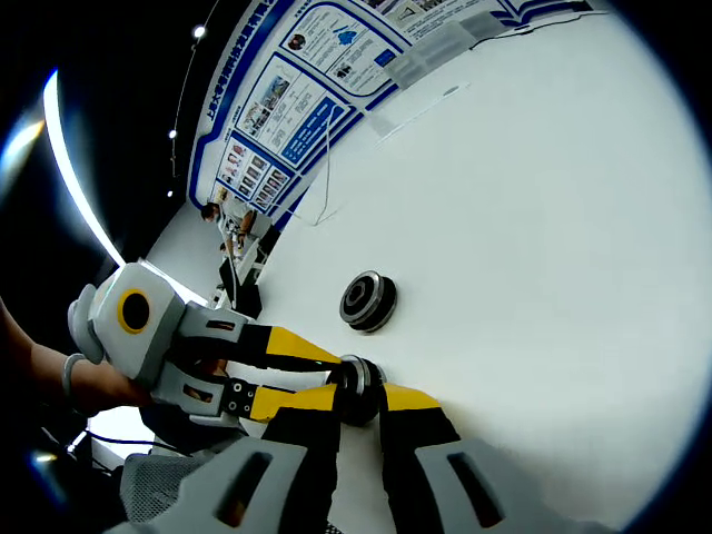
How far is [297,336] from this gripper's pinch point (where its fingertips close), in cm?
4.9

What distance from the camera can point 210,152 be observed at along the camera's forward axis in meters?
2.551

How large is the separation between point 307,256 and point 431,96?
1.484ft

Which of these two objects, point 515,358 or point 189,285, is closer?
point 515,358

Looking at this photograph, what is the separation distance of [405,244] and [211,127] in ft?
11.090

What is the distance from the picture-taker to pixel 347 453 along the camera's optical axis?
11.3cm

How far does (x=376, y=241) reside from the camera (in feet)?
0.745

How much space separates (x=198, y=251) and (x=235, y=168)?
1897mm

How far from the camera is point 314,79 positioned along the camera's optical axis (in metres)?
1.591

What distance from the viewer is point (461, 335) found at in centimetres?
10.8

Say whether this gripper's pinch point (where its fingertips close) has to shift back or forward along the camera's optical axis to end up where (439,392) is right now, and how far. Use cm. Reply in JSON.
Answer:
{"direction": "back", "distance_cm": 2.7}

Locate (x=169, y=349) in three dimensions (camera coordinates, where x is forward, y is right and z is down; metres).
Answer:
(0.122, -0.138, 0.054)

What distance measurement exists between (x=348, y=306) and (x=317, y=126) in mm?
2506

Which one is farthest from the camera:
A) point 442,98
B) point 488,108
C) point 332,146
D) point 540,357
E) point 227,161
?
point 227,161

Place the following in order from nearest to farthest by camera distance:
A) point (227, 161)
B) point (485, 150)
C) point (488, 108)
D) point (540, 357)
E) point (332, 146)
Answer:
1. point (540, 357)
2. point (485, 150)
3. point (488, 108)
4. point (332, 146)
5. point (227, 161)

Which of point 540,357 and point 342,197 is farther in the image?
point 342,197

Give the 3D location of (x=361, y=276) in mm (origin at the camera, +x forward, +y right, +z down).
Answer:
(174, 0, 1)

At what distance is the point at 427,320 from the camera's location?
13.0cm

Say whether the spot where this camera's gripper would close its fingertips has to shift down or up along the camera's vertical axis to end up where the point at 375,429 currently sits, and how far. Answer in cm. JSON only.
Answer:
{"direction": "down", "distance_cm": 2.5}

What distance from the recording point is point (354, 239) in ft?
0.893

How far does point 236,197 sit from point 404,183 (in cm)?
381.2

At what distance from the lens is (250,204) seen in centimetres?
332.9

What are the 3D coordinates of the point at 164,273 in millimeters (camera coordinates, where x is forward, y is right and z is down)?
(3232, -3618, -38)

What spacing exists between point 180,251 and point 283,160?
9.044 feet

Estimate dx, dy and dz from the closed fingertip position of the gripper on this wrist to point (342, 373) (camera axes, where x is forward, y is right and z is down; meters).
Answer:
(0.003, -0.015, -0.005)

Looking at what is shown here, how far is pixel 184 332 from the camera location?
13.1cm

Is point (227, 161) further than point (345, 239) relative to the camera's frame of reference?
Yes
